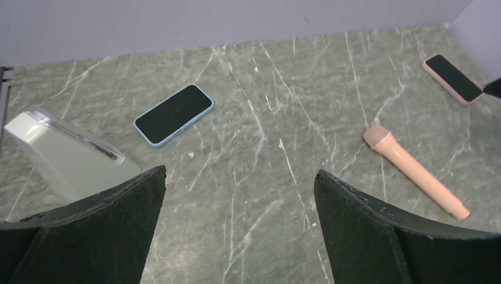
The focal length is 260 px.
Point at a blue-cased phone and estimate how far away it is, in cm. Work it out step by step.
Position in the image: (173, 113)
Edge pixels: (142, 136), (206, 93)
Apparent span = √((206 - 142)² + (136 - 93)²) = 77 px
Actual span ≈ 15.3 cm
Depth = focal length × actual span / apparent span = 260 × 15.3 / 77 = 51.7 cm
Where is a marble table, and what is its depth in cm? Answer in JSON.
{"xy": [260, 118], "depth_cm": 53.6}
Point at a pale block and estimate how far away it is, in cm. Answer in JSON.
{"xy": [64, 154], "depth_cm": 29.8}
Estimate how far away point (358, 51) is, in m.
0.655
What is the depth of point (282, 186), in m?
0.478
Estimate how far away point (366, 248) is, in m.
0.083
